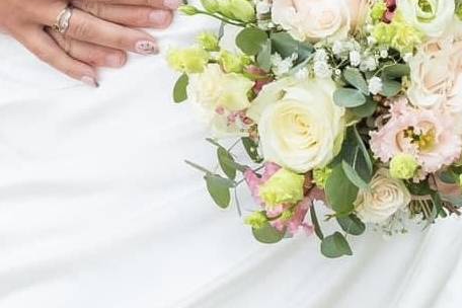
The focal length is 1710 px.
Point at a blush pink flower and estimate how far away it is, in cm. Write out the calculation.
Location: (416, 137)
Endpoints: (372, 132), (461, 148)
Size in the image = √((461 − 372)² + (148 − 132)²) = 90 px
True size ≈ 6.4 cm
Depth = focal length × true size / size in the image = 1710 × 6.4 / 90 = 121.6 cm
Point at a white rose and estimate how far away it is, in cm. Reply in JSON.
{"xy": [459, 78], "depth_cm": 120.5}
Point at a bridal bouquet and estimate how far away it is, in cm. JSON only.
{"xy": [375, 60], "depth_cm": 119.7}
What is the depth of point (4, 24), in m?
1.445
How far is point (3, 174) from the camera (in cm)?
140.9
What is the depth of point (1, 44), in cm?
147.2
